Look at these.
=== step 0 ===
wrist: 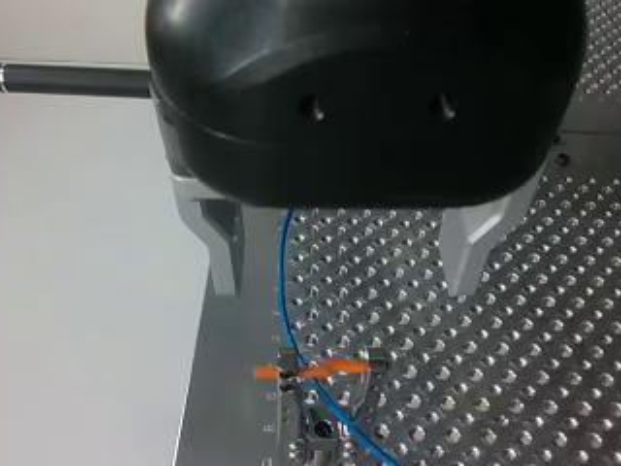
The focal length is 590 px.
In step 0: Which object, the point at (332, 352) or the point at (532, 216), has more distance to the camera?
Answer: point at (532, 216)
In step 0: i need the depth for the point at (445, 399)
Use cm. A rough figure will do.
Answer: 35
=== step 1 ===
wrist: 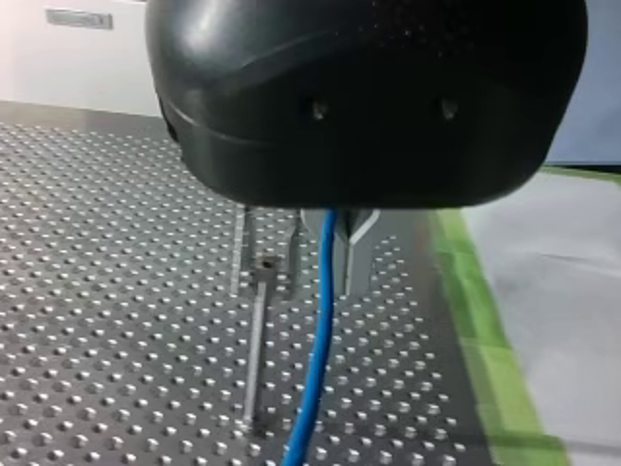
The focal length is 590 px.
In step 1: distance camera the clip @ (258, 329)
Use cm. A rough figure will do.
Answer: 32
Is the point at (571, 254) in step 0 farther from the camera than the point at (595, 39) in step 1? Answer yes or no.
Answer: No.
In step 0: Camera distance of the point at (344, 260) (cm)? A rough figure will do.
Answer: 42
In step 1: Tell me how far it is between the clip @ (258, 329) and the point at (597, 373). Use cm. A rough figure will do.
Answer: 29
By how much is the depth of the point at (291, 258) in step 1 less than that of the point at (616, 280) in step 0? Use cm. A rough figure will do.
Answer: 13
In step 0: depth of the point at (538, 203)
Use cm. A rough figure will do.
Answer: 48
